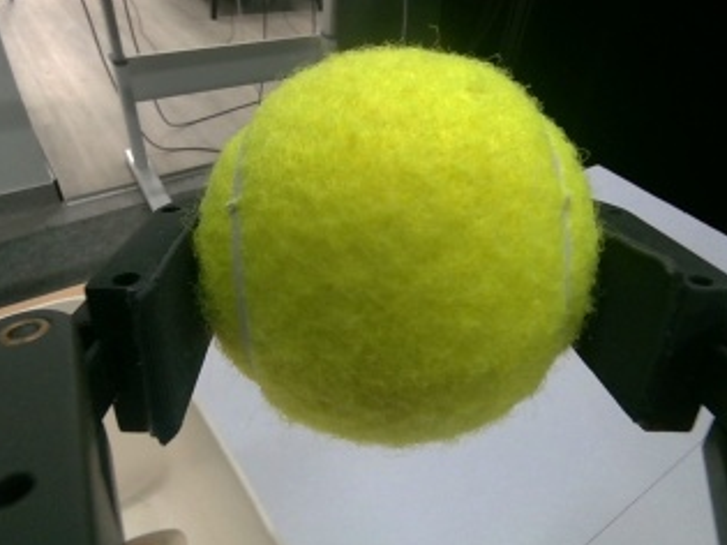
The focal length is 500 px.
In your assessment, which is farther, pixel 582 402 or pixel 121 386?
pixel 582 402

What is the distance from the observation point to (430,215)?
0.224 ft

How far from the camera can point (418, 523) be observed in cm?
30.1

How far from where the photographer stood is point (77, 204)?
1634 mm

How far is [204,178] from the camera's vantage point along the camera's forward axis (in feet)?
6.02

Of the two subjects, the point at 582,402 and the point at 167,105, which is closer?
the point at 582,402

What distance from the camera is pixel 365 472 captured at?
322 millimetres

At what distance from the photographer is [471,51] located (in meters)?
1.66

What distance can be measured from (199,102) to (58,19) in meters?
1.58

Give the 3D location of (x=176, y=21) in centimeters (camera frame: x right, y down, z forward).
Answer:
(-124.1, -166.1, 327.6)

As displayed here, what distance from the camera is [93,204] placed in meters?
1.64

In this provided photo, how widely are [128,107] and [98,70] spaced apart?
3.949ft

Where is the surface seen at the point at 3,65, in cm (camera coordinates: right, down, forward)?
(-95.2, -54.6, 129.2)

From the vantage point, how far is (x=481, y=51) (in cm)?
163.4

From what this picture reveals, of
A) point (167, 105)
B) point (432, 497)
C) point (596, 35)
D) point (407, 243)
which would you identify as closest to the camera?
point (407, 243)

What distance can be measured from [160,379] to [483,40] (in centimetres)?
176.7

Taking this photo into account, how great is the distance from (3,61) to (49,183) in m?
0.38
